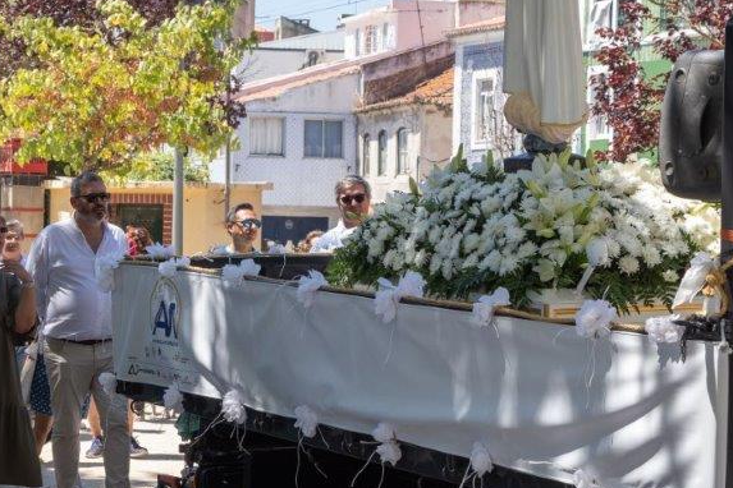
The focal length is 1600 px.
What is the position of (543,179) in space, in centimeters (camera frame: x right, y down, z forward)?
(66, -24, 605)

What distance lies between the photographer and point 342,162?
65.3 metres

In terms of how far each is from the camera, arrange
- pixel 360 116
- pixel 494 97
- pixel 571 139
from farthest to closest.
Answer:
pixel 360 116 > pixel 494 97 > pixel 571 139

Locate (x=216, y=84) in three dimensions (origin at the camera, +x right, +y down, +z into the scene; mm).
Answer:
(-2336, -2489, 24996)

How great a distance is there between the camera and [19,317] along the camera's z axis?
9.46 meters

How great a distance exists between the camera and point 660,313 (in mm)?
5510

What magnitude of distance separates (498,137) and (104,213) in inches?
1629

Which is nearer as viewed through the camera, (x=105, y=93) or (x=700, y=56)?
(x=700, y=56)

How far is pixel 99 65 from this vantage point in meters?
24.1

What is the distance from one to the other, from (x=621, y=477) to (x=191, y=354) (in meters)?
2.96

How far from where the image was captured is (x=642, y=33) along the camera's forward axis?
85.2 ft

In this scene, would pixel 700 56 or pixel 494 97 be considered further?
pixel 494 97

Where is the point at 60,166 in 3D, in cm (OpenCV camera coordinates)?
(-741, -188, 3857)

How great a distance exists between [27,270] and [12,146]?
2384cm

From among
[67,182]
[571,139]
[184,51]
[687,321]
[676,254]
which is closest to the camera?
[687,321]

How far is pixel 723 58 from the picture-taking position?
4.79 metres

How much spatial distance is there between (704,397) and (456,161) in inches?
94.4

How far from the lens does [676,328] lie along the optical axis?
454cm

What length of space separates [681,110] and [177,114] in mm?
19499

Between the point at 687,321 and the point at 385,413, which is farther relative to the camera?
the point at 385,413

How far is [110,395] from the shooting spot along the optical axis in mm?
9631

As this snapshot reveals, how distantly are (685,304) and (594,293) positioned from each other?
40.2 inches

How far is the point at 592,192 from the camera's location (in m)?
5.88
